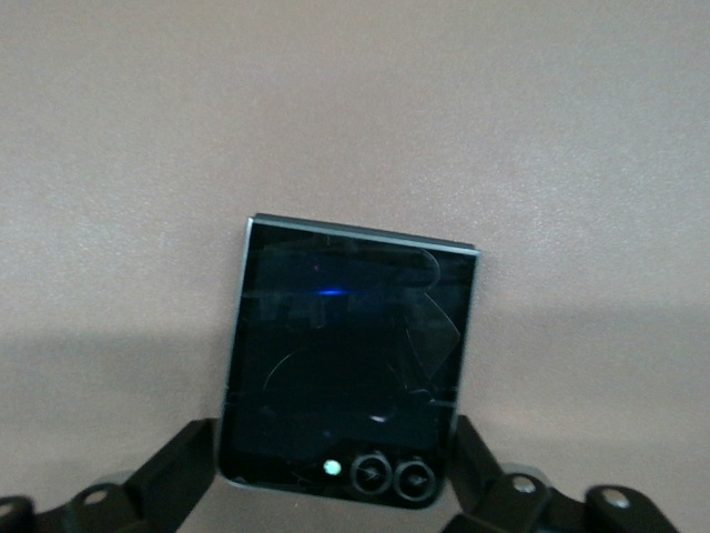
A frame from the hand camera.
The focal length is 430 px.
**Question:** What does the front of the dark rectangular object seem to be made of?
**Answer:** Shiny black glass

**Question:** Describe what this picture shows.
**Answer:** A folded black phone with two camera lenses rests on a plain, pale surface between two black gripper fingers.

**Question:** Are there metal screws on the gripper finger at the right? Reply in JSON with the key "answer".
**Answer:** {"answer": "yes"}

**Question:** Would you say the surface at (x=612, y=178) sits under 300 mm away from the camera? Answer in JSON.
**Answer:** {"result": true}

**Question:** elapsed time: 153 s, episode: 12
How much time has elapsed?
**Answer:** 153 s

**Question:** how far away is the black phone at (x=344, y=356) from the camera in this shot
Measure in mm. Answer in JSON.
**Answer:** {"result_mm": 129}

